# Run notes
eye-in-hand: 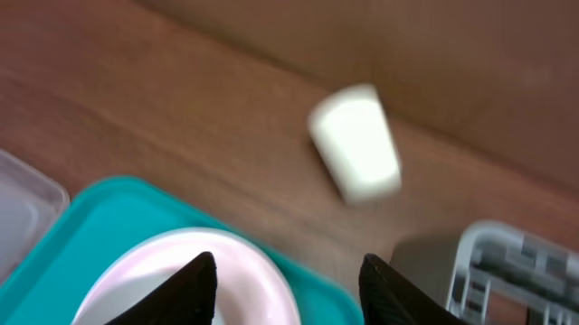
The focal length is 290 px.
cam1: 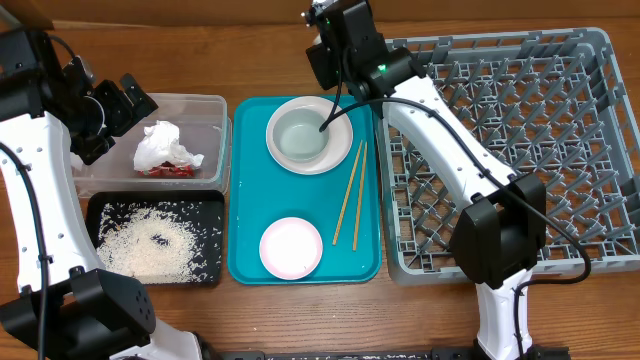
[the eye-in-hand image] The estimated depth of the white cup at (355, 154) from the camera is 28 centimetres.
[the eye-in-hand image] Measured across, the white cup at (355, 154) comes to 7 centimetres.
